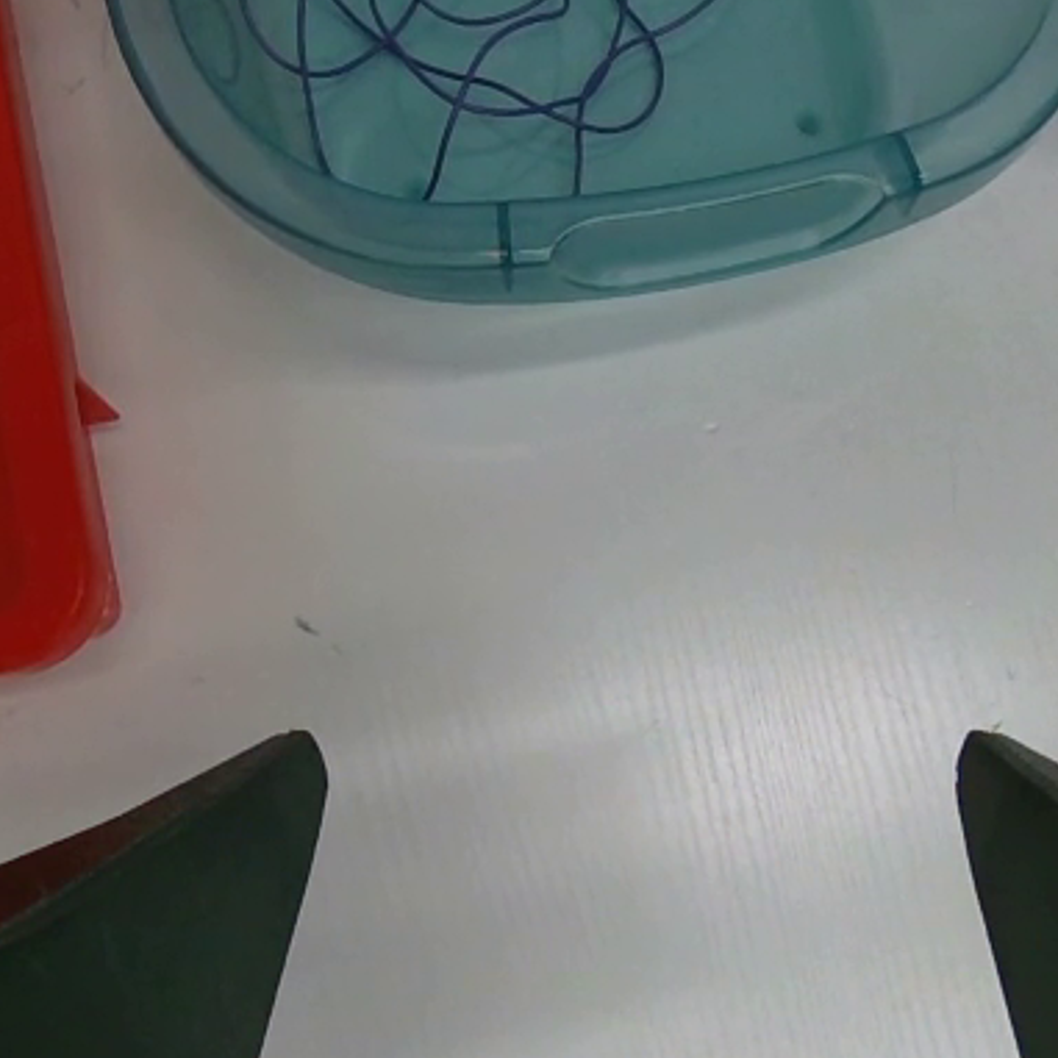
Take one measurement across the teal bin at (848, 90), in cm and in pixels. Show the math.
True span ≈ 21.0 cm
Opposite edges: (165, 126), (1042, 126)
Span in pixels = 1042 - 165 = 877 px
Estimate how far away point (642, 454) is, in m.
0.33
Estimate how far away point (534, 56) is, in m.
0.34
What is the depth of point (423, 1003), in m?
0.31
